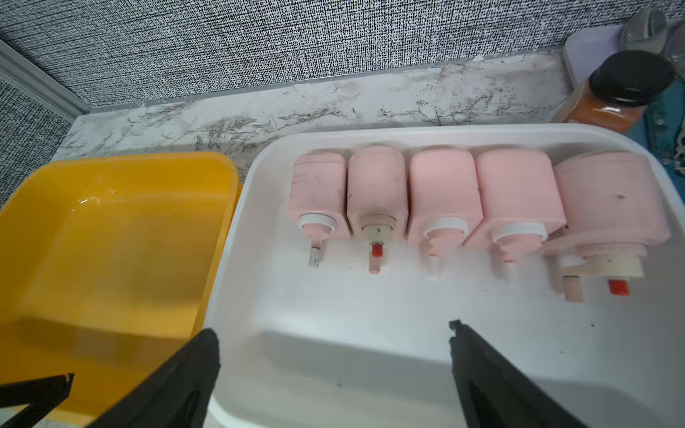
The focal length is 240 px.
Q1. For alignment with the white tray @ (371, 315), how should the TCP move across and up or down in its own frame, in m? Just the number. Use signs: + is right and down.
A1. (+0.037, +0.114)

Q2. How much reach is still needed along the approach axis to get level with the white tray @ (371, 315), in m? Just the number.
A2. 0.112

